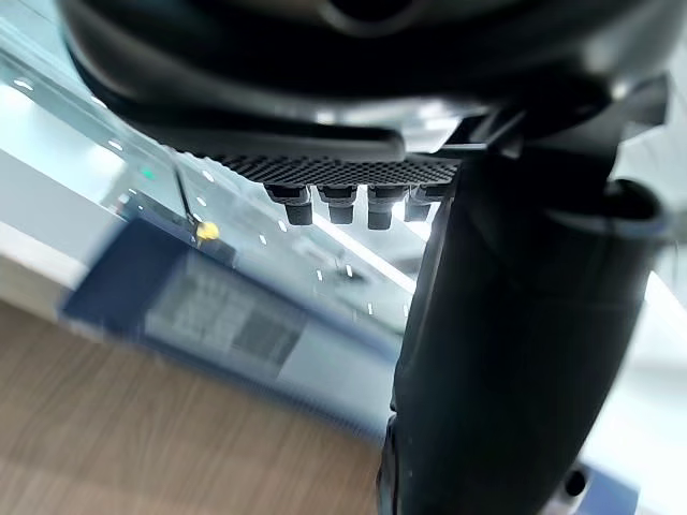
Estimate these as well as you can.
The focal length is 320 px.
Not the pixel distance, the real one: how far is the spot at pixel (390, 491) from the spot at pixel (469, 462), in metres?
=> 0.029
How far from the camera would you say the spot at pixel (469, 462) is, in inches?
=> 2.4
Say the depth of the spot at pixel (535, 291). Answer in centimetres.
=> 5.0
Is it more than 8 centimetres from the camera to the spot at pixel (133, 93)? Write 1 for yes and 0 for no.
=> 0
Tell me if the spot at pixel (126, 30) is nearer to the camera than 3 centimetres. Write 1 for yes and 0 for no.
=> 0
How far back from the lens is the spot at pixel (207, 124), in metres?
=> 0.051
